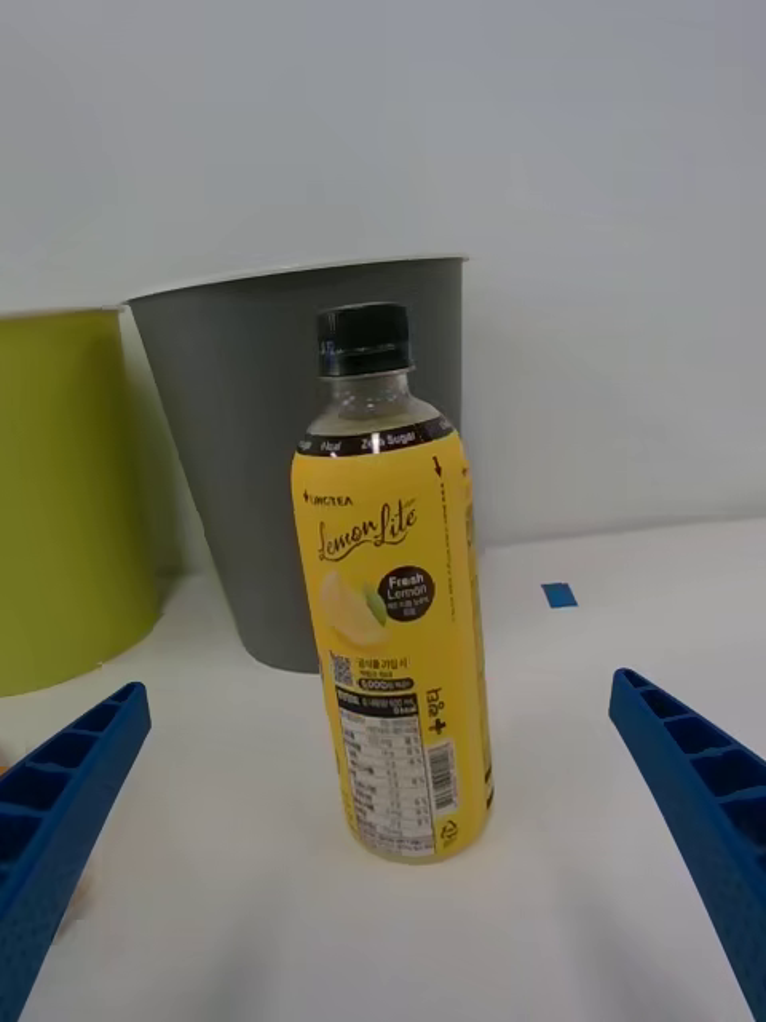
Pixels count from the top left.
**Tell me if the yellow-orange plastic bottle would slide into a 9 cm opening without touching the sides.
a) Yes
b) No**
a

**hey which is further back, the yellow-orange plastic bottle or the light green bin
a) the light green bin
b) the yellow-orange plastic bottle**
a

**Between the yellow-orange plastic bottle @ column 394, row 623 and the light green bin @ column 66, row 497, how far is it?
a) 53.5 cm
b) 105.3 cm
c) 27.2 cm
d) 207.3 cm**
c

